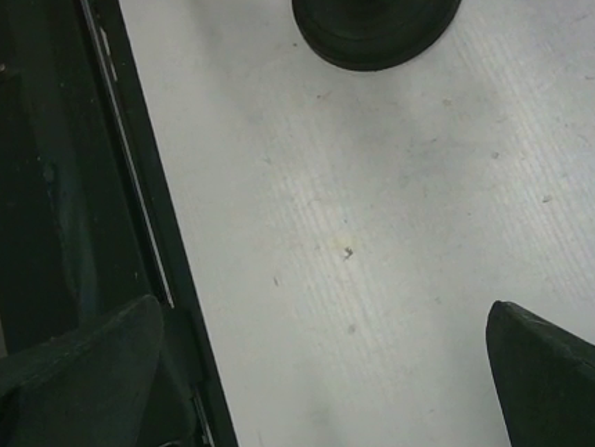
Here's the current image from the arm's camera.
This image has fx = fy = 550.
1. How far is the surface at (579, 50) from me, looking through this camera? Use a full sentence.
The surface at (579, 50) lies at roughly 30 centimeters from the camera.
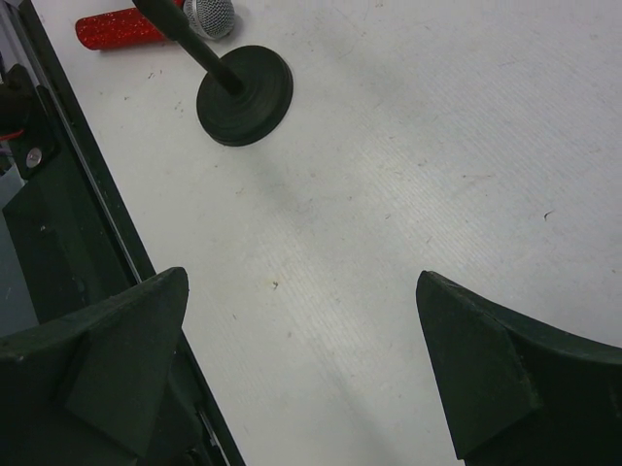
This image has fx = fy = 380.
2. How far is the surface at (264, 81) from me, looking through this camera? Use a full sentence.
The surface at (264, 81) lies at roughly 38 centimeters from the camera.
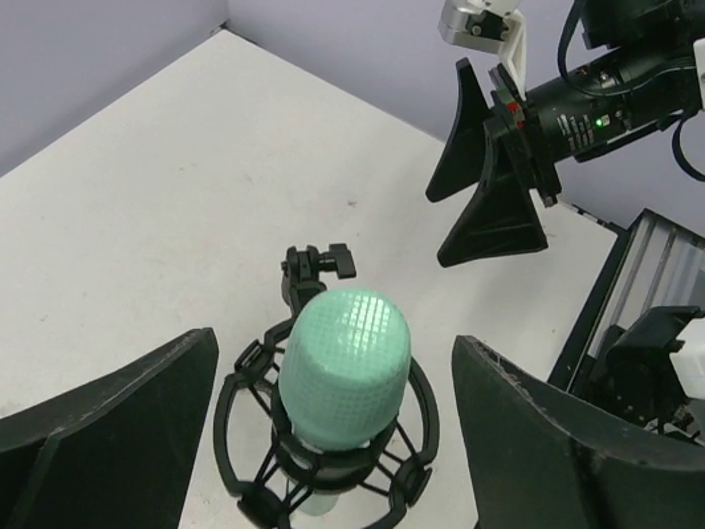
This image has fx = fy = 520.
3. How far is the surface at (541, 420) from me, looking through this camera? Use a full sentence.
The surface at (541, 420) lies at roughly 8 centimeters from the camera.
